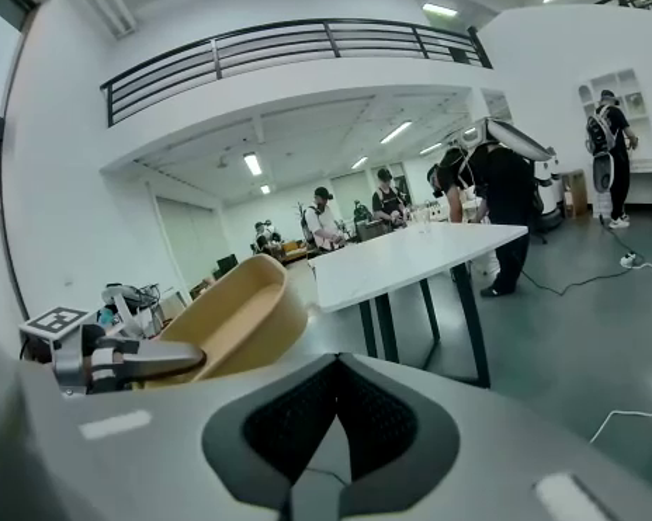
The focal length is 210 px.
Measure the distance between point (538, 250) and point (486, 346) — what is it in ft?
5.53

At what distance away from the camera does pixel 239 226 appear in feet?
17.07

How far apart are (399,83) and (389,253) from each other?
2926 millimetres

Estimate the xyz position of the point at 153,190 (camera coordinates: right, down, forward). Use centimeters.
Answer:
(-300.9, -119.0, 305.7)

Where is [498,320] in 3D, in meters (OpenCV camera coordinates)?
(1.154, 0.420, 1.154)

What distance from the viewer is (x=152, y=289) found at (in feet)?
5.17

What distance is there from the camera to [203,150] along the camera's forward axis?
3103 millimetres

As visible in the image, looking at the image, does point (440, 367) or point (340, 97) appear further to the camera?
point (340, 97)

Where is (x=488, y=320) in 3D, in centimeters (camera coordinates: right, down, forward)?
(110.2, 42.4, 119.7)

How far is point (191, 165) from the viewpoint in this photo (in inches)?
135.25

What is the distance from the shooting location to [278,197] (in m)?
5.25

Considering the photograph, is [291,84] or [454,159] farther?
[291,84]

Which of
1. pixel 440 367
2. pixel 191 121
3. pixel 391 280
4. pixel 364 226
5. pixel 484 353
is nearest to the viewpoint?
pixel 391 280

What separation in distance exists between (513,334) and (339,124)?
168.81 inches

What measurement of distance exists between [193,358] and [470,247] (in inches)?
27.12

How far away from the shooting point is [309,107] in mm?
2842

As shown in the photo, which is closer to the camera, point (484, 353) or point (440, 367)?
point (484, 353)

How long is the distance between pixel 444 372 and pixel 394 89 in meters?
3.41

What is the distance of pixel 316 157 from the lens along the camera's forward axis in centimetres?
459.9

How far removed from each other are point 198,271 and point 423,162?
610.4 cm

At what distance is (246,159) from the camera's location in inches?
130.60

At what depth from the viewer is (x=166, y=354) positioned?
6.50 inches

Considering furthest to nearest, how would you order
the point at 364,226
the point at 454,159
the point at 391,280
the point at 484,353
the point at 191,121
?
1. the point at 364,226
2. the point at 191,121
3. the point at 454,159
4. the point at 484,353
5. the point at 391,280
